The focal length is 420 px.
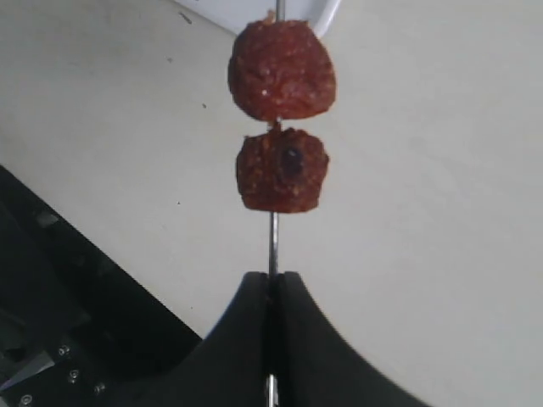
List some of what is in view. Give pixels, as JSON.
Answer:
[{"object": "thin grey metal skewer", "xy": [273, 236]}]

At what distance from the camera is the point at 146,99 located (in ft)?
1.080

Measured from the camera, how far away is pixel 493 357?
0.719 ft

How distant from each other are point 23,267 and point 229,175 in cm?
34.8

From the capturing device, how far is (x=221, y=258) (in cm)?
30.9

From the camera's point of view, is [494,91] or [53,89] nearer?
[494,91]

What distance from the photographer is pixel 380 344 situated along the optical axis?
0.824 feet

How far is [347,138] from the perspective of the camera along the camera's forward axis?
9.70 inches

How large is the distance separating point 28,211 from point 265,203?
46.2cm

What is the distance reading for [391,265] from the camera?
242 mm

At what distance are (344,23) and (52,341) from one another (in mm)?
539

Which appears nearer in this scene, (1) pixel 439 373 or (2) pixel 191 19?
(1) pixel 439 373

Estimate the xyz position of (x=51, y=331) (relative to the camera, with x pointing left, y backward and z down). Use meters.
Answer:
(0.282, -0.543, 0.186)

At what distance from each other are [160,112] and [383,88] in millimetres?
173

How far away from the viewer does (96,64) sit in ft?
1.163

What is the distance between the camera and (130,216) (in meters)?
0.357

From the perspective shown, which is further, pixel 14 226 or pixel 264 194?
pixel 14 226

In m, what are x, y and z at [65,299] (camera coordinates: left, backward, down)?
(0.250, -0.516, 0.137)
